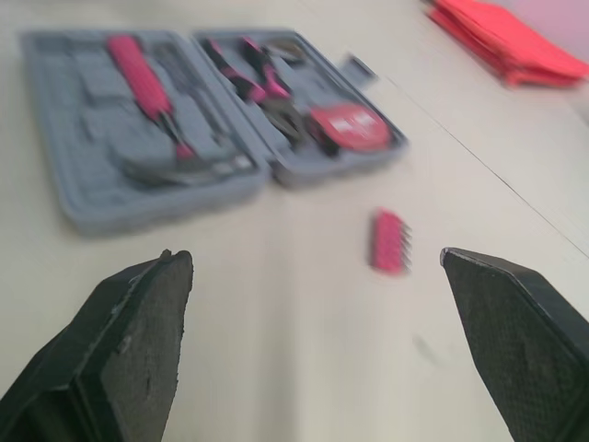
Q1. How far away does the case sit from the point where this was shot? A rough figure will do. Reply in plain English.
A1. From the lens, the case is about 25 cm away.

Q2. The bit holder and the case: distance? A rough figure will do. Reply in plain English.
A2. The straight-line distance between the bit holder and the case is 19 cm.

